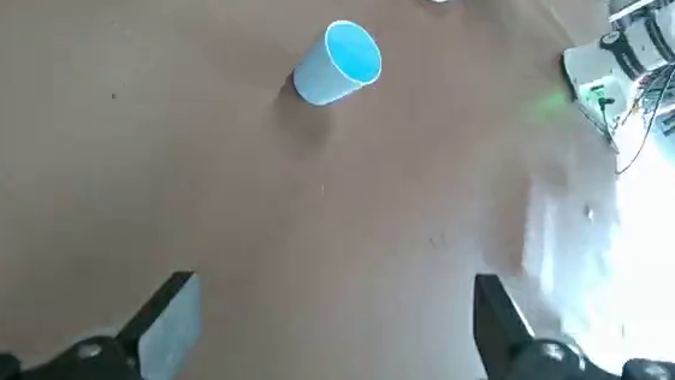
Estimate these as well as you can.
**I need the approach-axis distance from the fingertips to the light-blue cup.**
Around 336 millimetres.

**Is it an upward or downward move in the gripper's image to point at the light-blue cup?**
Up.

